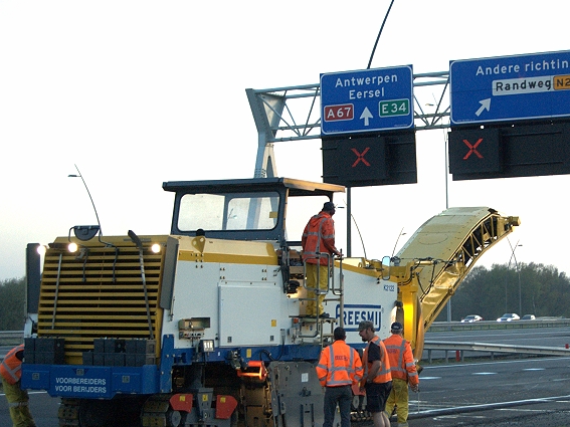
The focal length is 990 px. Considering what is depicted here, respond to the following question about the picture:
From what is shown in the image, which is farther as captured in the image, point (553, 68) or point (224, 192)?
point (553, 68)

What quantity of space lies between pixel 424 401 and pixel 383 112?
6392 millimetres

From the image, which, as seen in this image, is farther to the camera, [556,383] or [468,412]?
[556,383]

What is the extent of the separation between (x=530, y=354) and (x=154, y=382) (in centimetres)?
2830

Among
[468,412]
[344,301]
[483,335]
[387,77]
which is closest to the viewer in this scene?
[344,301]

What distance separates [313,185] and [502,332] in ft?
182

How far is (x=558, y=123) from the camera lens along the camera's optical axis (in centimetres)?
2025

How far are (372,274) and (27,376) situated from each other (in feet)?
18.1

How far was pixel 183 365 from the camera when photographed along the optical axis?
510 inches

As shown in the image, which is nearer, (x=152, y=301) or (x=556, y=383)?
(x=152, y=301)

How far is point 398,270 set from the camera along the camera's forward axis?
16.7m

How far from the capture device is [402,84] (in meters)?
21.7

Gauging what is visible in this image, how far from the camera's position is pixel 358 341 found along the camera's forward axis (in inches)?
602

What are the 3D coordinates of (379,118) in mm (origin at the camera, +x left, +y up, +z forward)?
(-2090, 2112, 21878)

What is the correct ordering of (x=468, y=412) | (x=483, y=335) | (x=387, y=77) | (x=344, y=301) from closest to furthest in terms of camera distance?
(x=344, y=301) → (x=468, y=412) → (x=387, y=77) → (x=483, y=335)

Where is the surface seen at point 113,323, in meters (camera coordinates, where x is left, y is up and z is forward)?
(2.20, -1.41, 12.87)

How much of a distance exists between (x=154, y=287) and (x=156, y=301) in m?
0.18

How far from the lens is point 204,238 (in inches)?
522

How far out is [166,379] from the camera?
41.2ft

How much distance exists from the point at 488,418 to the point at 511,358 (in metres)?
21.8

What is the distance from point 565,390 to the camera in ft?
75.2

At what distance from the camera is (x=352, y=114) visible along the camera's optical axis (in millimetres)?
22047

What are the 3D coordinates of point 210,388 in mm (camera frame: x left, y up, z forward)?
(1015, -2393, 13563)
